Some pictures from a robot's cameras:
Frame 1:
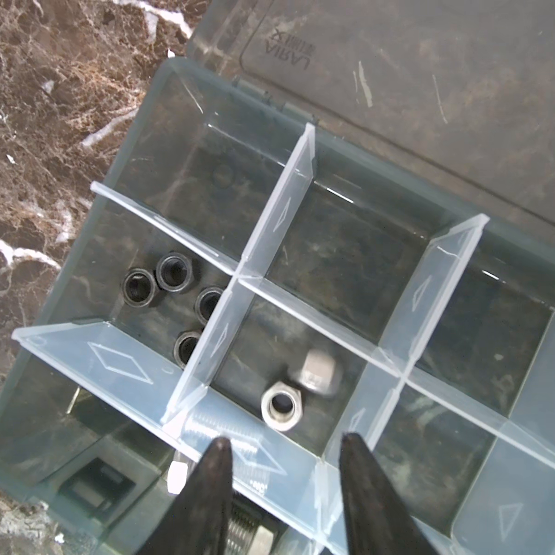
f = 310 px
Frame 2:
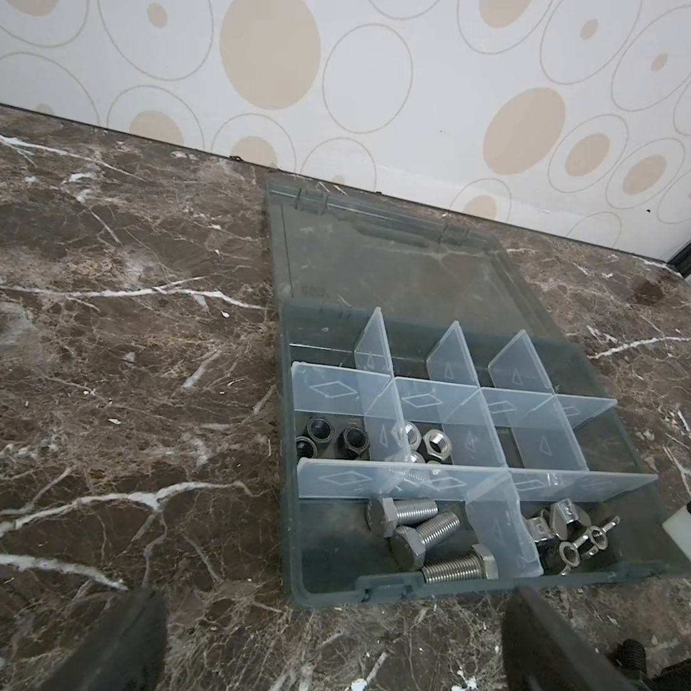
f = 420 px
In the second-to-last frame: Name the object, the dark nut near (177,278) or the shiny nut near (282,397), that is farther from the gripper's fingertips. dark nut
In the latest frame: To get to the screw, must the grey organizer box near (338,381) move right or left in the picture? right
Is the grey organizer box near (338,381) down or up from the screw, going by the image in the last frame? up
